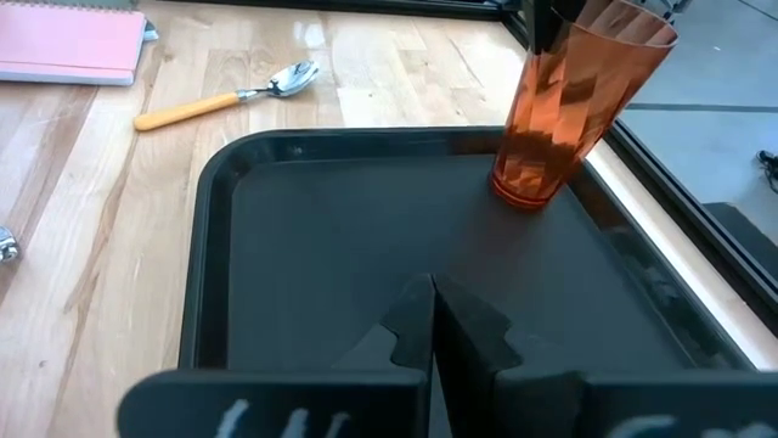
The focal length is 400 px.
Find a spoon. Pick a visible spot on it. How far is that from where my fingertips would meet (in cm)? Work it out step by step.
Where the fingertips would meet: pixel (431, 289), depth ≈ 10.9 cm
Spoon: pixel (287, 83), depth ≈ 41.0 cm
Forward = object depth - fingertip depth = 41.0 - 10.9 = 30.1 cm
Right of the fingertips ≈ -12.0 cm
Down from the fingertips ≈ -16.3 cm
Straight-line distance = √(forward² + right² + down²) = √(30.1² + (-12.0)² + (-16.3)²) = 36.3 cm
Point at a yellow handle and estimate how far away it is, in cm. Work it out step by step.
Location: (147, 122)
Opposite edges: (134, 125), (239, 98)
Size in the image = √((239 - 134)² + (125 - 98)²) = 108 px
Actual size ≈ 9.5 cm
Depth = focal length · actual size / size in the image = 400 · 9.5 / 108 = 35.2 cm
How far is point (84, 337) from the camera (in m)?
0.227
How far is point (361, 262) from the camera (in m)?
0.292
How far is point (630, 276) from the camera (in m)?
0.324
